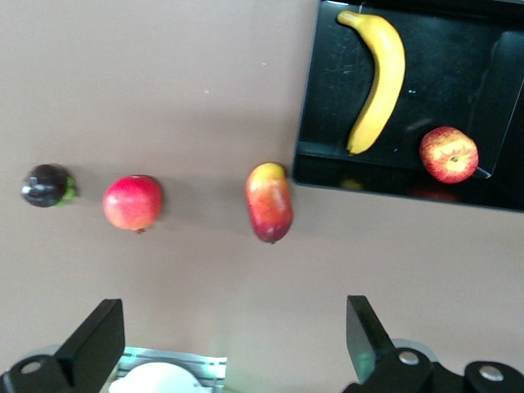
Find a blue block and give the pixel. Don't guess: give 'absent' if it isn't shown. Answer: absent
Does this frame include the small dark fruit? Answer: Yes.
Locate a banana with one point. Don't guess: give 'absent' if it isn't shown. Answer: 376,78
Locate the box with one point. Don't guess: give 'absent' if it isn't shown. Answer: 454,52
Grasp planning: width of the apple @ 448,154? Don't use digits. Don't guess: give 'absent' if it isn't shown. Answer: Seventy-eight millimetres.
